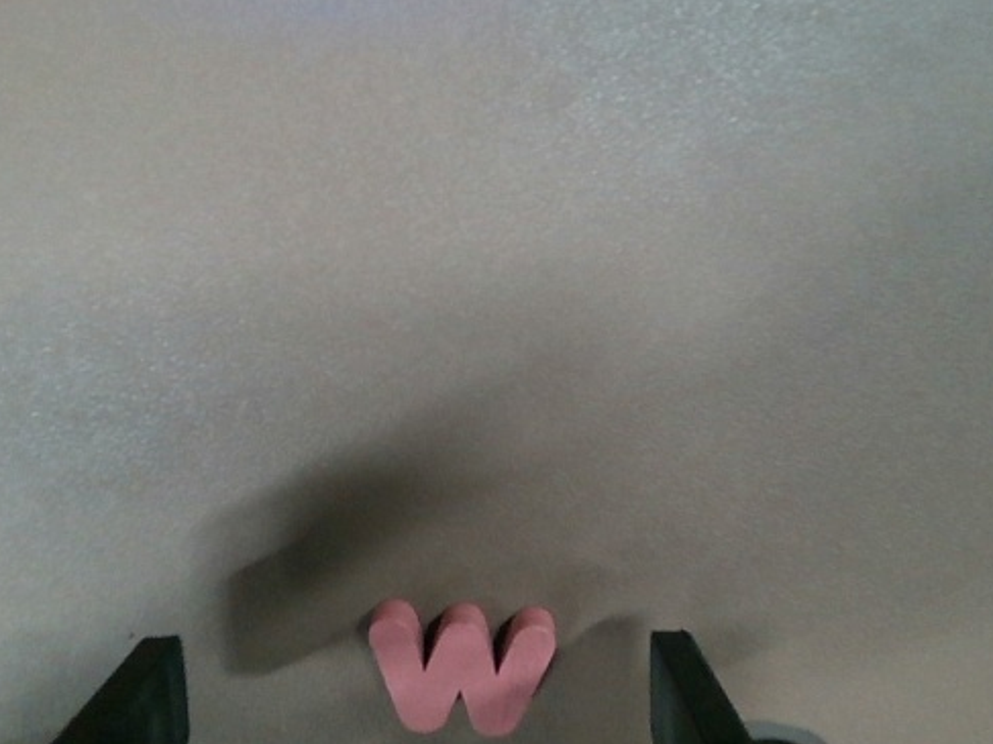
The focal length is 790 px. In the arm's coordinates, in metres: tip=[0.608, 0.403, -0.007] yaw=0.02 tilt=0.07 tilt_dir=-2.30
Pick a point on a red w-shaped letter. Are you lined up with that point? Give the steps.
Red w-shaped letter: at (423, 685)
Spot straight below the gripper: (419, 644)
Gap right in the picture ≈ 0.002 m
Gap up in the picture ≈ -0.002 m
Picture right, in the arm's axes = (cos(yaw), sin(yaw)) = (cos(0.02), sin(0.02)) = (1.000, 0.020)
Picture up, in the arm's axes = (-sin(yaw), cos(yaw)) = (-0.020, 1.000)
Move = gap right × picture right + gap up × picture up = 0.002 × (1.000, 0.020) + (-0.002) × (-0.020, 1.000) = (0.002, -0.002) m
New position = tip + move = (0.608, 0.403) + (0.002, -0.002) = (0.610, 0.401) m
Distance to move = √(0.002² + (-0.002)²) = 0.003 m
Lined up (within 0.02 m)? 0.003 < 0.02, so yes
